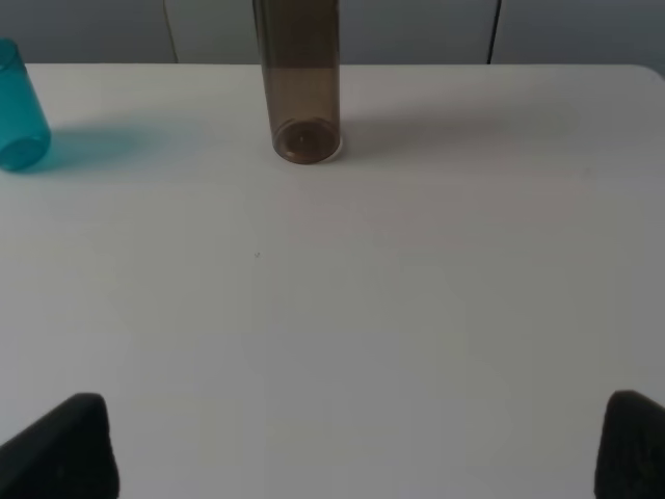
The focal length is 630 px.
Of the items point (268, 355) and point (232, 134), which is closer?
point (268, 355)

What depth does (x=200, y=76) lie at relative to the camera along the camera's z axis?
0.640 metres

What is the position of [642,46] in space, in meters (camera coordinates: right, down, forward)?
(0.353, -0.235, 0.733)

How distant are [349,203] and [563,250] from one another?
169 mm

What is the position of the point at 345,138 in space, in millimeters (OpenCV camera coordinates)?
(10, -102, 573)

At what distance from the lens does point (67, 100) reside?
621 mm

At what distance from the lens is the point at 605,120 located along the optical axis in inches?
23.53

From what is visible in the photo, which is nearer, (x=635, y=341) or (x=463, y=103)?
(x=635, y=341)

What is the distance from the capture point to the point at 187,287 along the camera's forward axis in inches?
17.93

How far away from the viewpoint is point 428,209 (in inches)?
20.26

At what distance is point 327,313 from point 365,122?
0.741 feet

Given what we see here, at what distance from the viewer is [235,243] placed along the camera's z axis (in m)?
0.486

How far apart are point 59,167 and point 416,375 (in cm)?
36.0

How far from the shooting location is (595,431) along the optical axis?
374 millimetres

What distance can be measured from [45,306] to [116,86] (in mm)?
273

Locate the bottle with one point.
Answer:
(302,84)

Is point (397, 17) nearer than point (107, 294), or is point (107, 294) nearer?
point (107, 294)

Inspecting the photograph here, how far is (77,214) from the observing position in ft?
1.682
